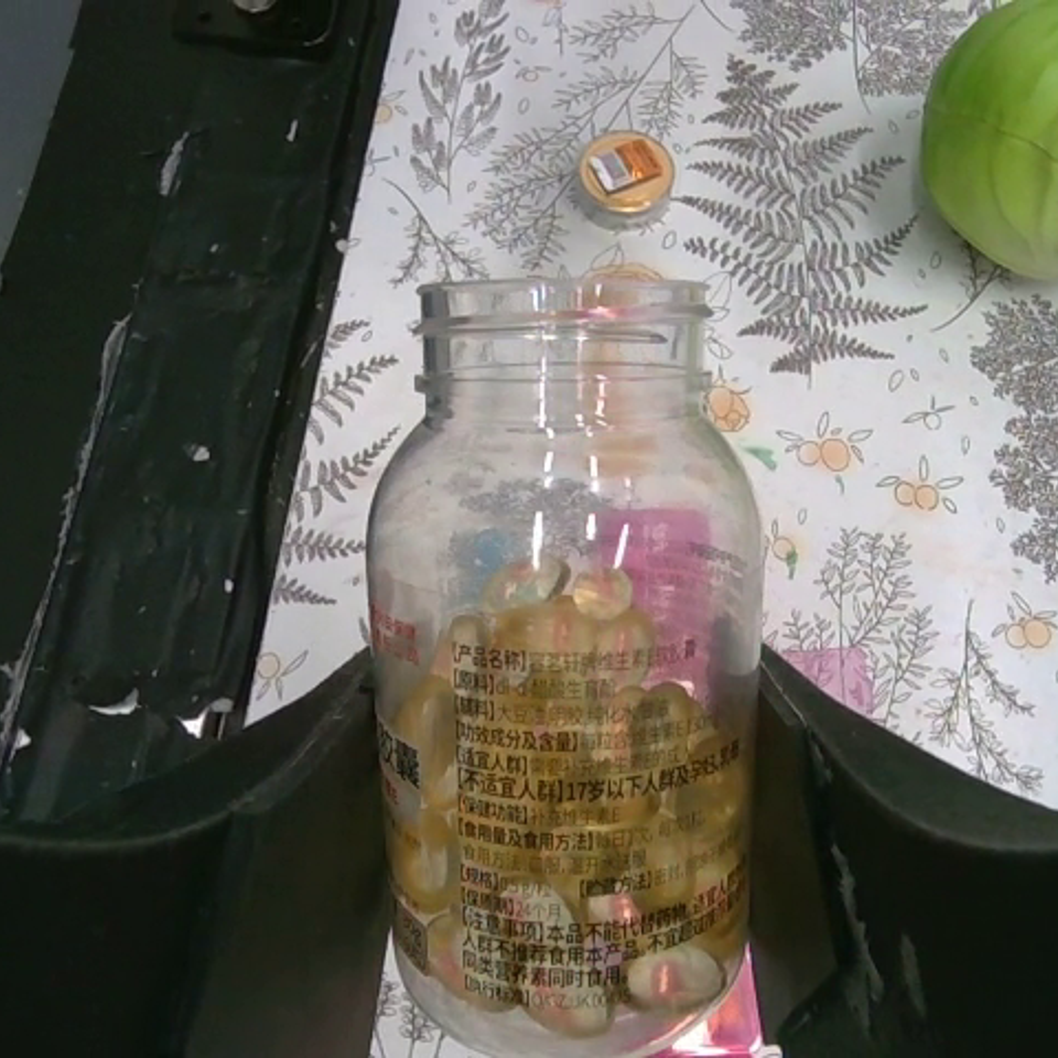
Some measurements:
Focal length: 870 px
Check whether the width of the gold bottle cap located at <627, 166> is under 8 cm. Yes
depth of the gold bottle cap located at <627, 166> 342 mm
